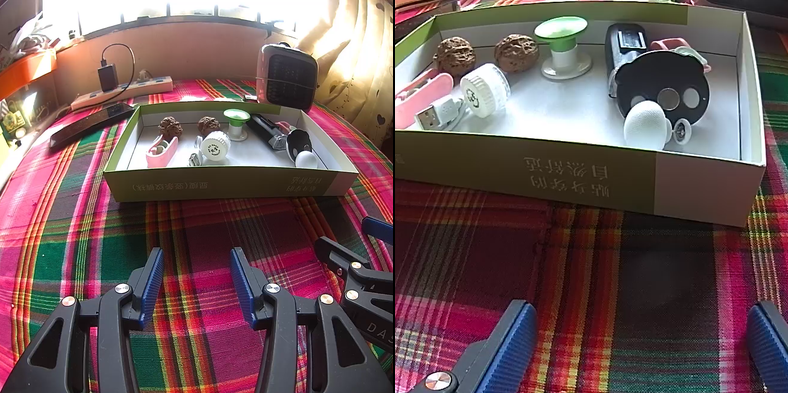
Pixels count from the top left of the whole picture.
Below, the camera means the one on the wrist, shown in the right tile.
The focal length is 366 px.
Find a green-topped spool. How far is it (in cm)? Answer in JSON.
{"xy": [562, 48], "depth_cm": 20.1}
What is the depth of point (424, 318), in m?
0.121
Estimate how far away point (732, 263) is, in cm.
13.6
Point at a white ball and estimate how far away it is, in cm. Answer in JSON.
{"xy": [646, 125], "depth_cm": 15.1}
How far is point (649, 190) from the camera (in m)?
0.135
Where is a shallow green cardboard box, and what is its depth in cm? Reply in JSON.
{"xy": [547, 172], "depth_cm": 13.7}
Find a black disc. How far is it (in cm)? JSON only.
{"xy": [663, 92], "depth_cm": 16.2}
